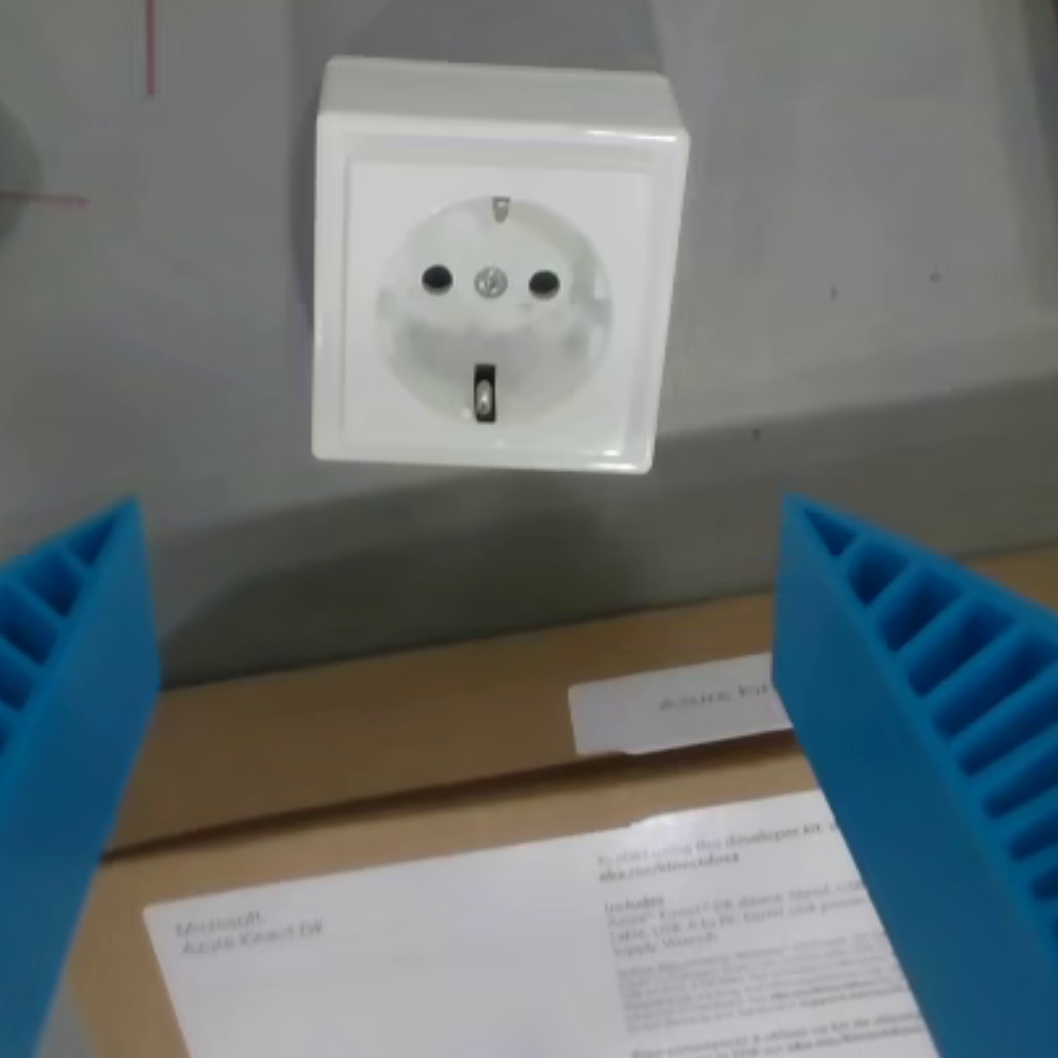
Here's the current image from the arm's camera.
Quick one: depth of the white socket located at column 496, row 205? 26.0 centimetres
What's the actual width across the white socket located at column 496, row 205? 5.9 centimetres
